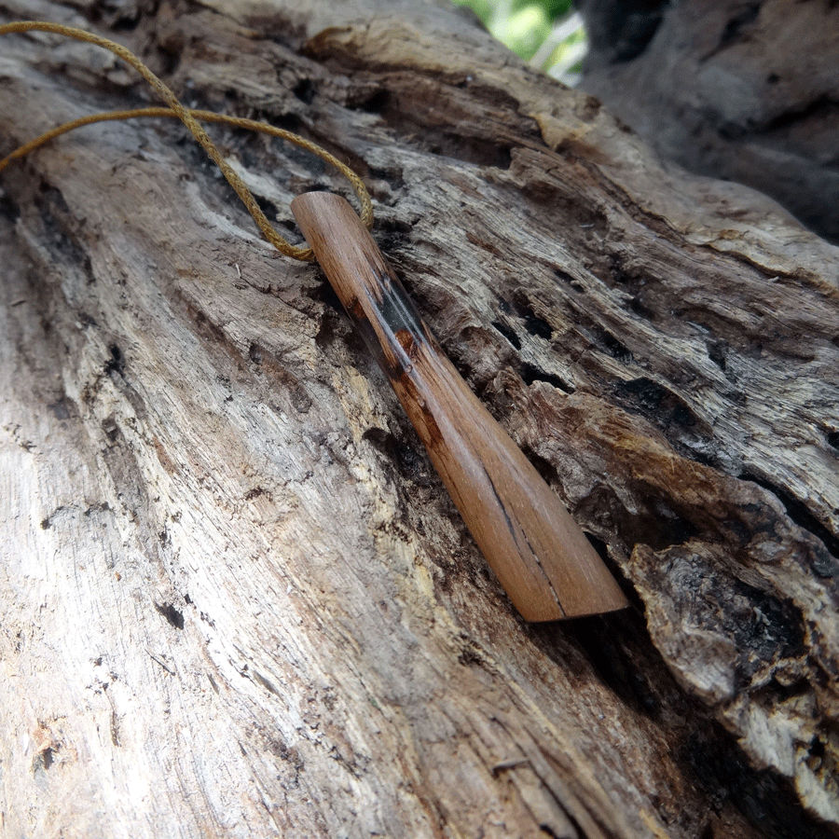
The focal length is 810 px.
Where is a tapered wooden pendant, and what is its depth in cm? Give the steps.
Location: (460, 431)
Edges: (303, 196), (583, 613)
Size in the image = √((583 − 303)² + (613 − 196)²) = 502 px
Real size ≈ 6.2 cm
Depth = focal length × real size ÷ size in the image = 810 × 6.2 ÷ 502 = 10.0 cm
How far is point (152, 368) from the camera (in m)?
0.116
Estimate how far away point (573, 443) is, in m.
0.104
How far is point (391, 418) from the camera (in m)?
0.109
